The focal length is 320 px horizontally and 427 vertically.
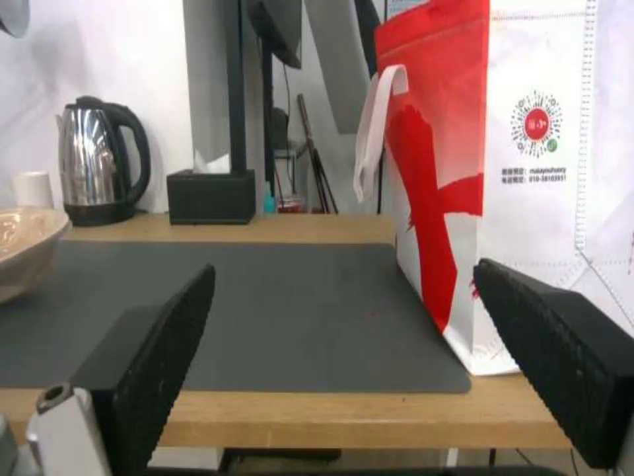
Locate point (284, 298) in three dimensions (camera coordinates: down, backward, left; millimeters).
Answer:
(63, -481, 53)

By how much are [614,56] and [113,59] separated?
1.03 meters

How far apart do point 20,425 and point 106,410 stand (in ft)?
1.04

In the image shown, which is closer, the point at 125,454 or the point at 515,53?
the point at 125,454

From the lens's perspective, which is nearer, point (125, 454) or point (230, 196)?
point (125, 454)

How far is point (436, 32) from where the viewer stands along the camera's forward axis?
0.31 metres

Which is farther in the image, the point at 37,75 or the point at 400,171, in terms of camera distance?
the point at 37,75

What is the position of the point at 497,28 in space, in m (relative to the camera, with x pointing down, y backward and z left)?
(-0.139, -0.281, -0.155)

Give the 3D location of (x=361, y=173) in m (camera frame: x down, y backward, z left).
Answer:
(-0.062, -0.398, -0.051)

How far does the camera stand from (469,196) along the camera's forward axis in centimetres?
31.0

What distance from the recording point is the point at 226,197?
0.82 m

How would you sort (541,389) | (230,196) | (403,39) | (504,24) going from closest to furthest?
(541,389) < (504,24) < (403,39) < (230,196)

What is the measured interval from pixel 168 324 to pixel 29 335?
1.473 feet

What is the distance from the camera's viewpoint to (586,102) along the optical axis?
0.932 ft

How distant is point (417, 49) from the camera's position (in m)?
0.33

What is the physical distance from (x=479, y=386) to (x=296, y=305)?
0.785 ft

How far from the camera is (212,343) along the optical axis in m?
0.38

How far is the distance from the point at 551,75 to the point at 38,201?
0.99m

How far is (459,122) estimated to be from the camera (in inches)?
12.08

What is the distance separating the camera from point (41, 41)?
33.58 inches

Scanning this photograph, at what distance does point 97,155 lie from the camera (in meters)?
0.78

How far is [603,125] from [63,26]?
1137mm

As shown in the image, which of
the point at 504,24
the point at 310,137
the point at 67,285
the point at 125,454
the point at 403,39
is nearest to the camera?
the point at 125,454
